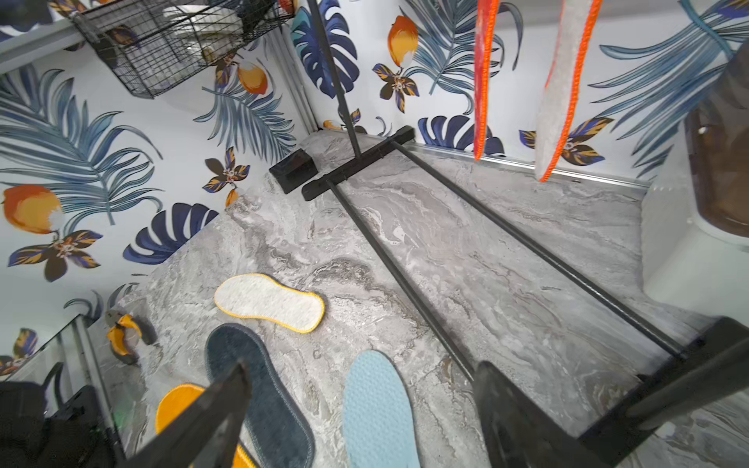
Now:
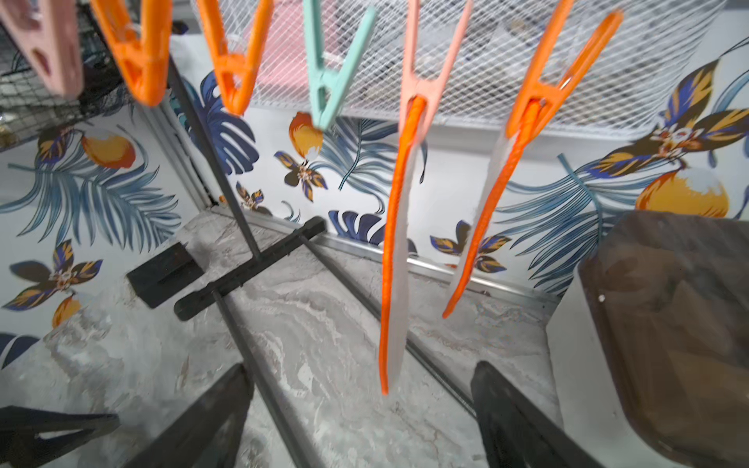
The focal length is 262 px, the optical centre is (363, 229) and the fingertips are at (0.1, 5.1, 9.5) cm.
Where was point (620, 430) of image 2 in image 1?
[690, 230]
